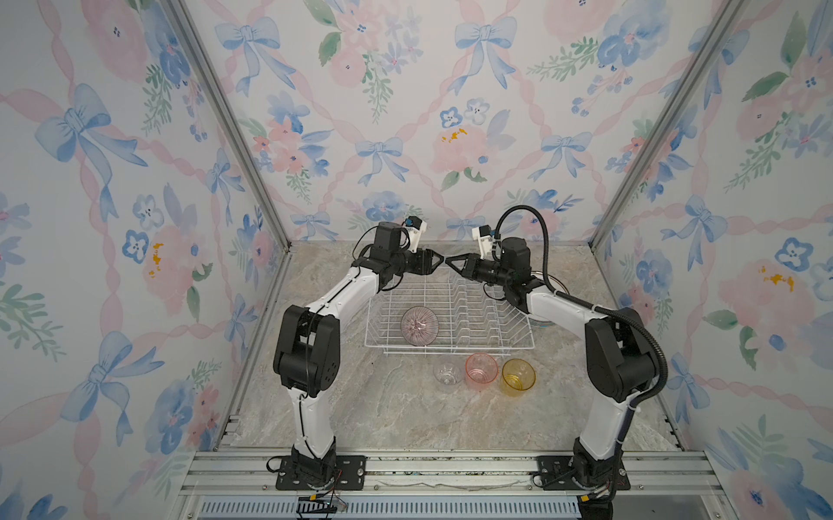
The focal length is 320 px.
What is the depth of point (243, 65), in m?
0.798
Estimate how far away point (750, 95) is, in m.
0.681
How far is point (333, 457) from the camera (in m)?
0.677
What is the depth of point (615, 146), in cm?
96.5
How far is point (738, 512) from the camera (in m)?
0.709
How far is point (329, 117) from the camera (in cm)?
90.5
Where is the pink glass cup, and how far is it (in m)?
(480, 372), 0.906 m
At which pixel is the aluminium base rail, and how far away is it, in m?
(398, 486), 0.742 m
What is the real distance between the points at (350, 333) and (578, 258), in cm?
85.7
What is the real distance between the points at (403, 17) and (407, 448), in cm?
102.0
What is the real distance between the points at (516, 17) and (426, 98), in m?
0.267
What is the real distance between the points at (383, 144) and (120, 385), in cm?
82.8
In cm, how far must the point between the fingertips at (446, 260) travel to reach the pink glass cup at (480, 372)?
32.8
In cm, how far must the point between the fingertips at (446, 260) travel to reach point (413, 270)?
10.6
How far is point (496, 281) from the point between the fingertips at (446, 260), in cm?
15.6
